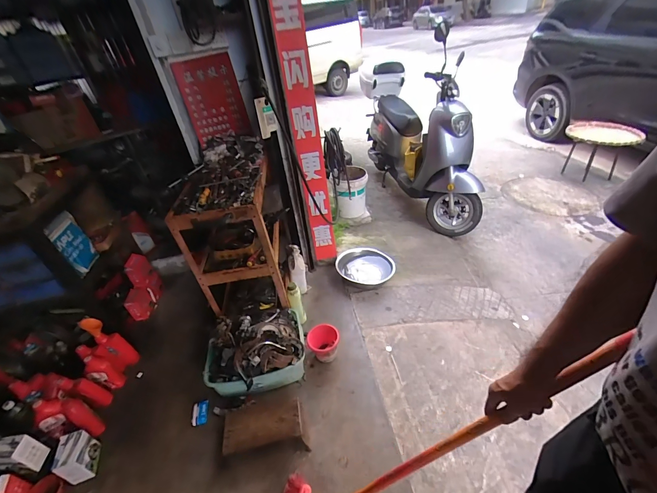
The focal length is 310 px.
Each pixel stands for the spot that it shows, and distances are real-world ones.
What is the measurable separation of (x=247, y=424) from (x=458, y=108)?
8.238 feet

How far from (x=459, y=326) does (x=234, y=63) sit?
1.804m

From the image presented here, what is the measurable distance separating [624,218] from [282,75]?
4.720ft

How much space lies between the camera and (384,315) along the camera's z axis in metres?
1.751

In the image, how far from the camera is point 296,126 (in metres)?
1.597

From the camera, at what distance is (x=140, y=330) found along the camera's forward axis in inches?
74.35

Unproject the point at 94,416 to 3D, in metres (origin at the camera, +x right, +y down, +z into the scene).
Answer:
(-1.041, 0.756, 1.379)

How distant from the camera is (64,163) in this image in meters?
1.649

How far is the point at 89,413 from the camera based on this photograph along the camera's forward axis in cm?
134.3

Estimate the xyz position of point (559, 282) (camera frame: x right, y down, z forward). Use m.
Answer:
(1.746, 0.271, 2.338)

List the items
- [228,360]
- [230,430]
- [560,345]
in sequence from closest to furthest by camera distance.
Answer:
1. [560,345]
2. [230,430]
3. [228,360]

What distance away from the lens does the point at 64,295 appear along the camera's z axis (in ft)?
4.963

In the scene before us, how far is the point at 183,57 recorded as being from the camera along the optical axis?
5.089ft

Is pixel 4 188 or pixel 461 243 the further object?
pixel 461 243

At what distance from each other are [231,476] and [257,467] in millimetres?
99

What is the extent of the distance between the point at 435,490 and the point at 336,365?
0.594 meters

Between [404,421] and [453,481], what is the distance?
0.822 ft

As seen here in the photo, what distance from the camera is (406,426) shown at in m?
1.256

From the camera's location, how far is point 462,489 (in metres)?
1.074

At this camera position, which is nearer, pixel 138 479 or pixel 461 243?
pixel 138 479

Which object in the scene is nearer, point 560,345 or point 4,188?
point 560,345

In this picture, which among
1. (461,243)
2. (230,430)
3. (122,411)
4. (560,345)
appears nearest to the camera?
(560,345)

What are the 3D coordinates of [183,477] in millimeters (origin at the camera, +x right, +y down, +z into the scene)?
(-555, 887, 1188)
